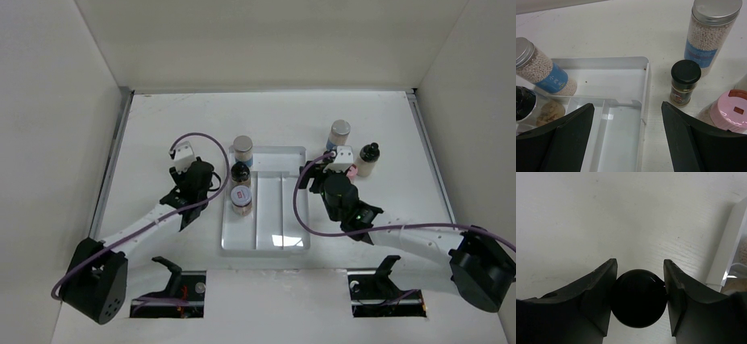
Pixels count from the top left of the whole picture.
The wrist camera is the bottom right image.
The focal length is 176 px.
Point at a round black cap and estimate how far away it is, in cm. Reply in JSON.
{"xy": [638, 298], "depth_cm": 11.8}
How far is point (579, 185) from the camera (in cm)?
24.6
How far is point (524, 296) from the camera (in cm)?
21.5
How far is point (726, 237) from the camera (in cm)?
23.2
